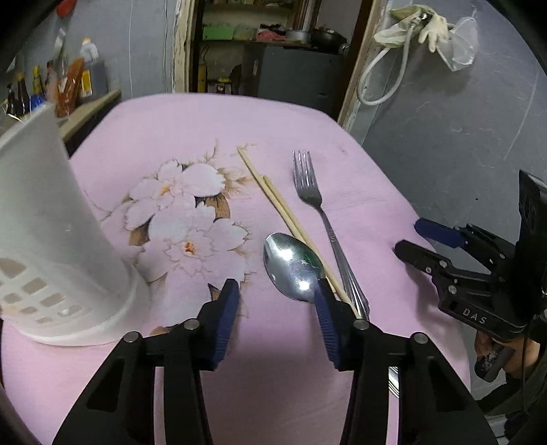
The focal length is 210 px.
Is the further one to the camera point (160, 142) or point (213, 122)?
point (213, 122)

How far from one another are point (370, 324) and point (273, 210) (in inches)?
5.28

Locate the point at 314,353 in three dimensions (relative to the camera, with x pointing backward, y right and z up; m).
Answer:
(-0.119, 0.026, -0.080)

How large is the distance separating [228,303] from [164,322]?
5.1 centimetres

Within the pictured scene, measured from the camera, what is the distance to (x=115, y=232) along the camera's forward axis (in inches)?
5.66

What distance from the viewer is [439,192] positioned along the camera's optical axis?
54.8 centimetres

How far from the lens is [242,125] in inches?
10.99

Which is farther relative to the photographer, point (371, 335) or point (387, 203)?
point (387, 203)

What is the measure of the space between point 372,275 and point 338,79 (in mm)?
1285

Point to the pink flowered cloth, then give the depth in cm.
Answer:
(280, 119), 31.3 cm

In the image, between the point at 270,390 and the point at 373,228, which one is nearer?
the point at 270,390

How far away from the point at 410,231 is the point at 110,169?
1.167 ft

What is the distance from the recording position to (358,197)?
217mm

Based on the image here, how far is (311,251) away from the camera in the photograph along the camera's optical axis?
0.505 ft

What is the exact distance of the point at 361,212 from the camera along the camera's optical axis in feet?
0.662

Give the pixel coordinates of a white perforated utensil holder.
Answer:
(51, 223)

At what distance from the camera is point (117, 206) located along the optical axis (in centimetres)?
16.1

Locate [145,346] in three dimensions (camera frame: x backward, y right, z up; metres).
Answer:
(-0.063, -0.052, -0.046)

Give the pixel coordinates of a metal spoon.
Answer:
[291,267]

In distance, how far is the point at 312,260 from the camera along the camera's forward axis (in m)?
0.147

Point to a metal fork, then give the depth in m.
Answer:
[309, 193], 0.208 m
